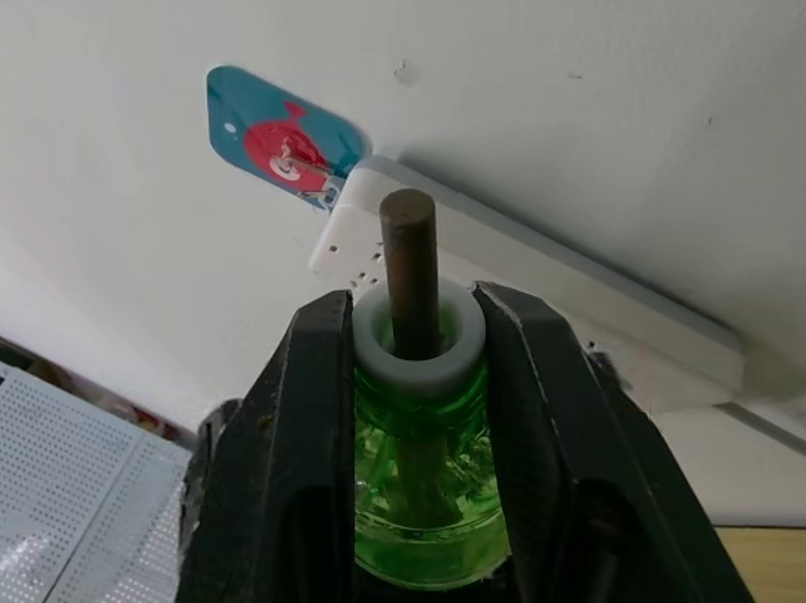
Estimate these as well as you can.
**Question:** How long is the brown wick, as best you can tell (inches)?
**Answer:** 1.0 inches

